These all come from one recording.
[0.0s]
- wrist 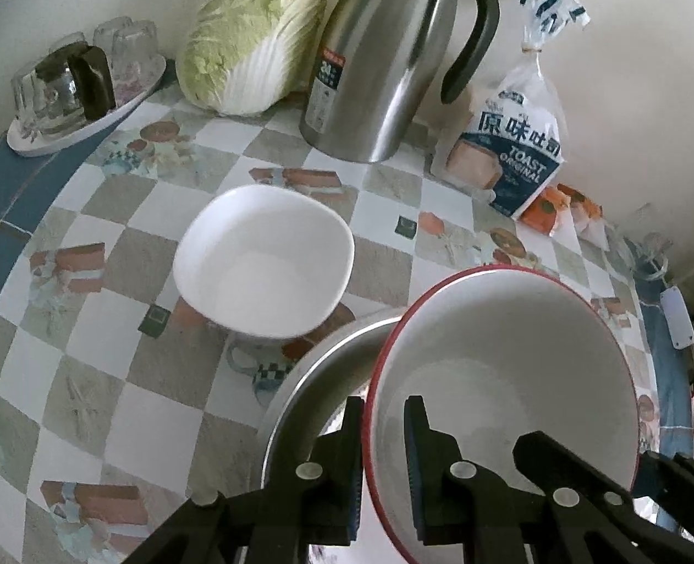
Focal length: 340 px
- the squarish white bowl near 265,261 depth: 0.272 meters
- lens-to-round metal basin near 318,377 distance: 0.177 meters
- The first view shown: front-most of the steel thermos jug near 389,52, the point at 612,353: The point at 612,353
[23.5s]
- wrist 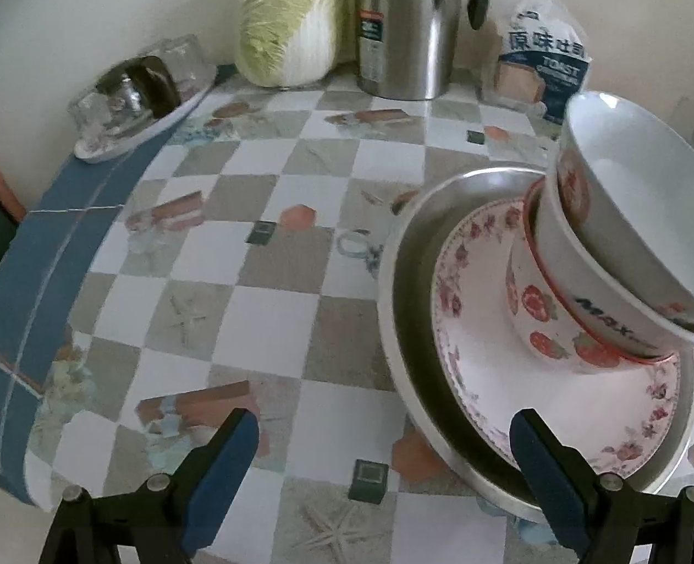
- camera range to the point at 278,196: 0.296 meters
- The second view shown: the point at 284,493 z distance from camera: 0.167 meters
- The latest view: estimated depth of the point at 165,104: 0.386 meters
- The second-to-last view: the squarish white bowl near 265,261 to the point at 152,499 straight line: 0.203 meters
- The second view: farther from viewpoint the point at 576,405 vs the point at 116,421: The point at 116,421
